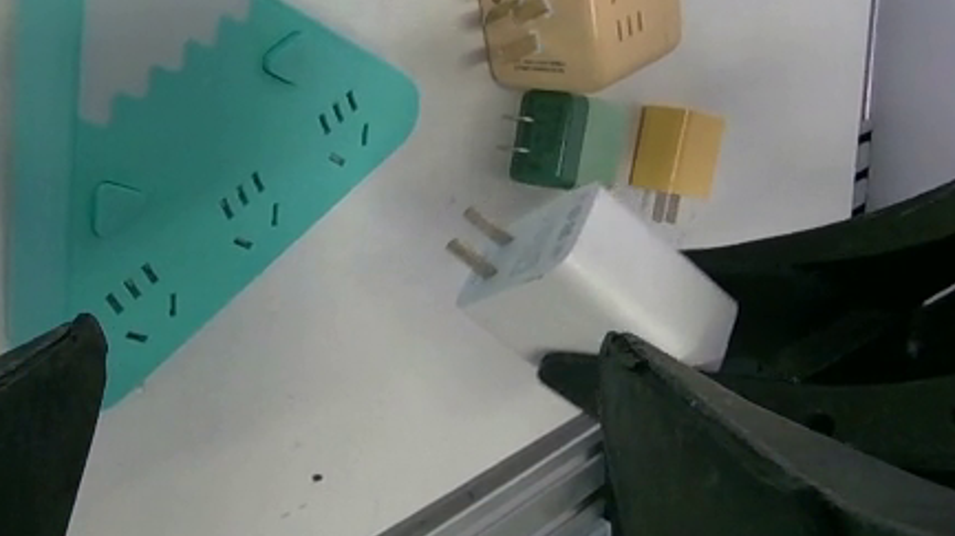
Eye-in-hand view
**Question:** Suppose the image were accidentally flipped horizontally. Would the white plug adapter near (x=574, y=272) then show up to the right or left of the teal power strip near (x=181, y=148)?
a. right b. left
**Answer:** b

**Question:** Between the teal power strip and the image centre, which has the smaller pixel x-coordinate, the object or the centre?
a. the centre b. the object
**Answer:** b

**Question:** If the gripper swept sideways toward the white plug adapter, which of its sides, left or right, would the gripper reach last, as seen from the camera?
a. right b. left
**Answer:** a

